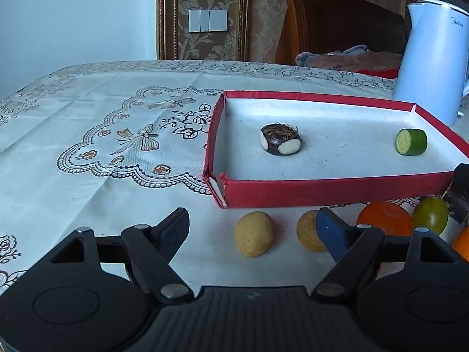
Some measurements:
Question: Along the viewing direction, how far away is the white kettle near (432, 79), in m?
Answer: I'd say 0.399 metres.

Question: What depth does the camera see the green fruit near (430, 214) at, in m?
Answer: The camera is 0.175 metres from the green fruit near (430, 214).

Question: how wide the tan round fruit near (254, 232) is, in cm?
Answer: That'd be about 2.6 centimetres.

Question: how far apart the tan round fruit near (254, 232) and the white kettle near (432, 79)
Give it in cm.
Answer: The distance is about 44.4 centimetres.

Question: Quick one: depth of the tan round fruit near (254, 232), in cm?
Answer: The camera is 16.4 centimetres from the tan round fruit near (254, 232).

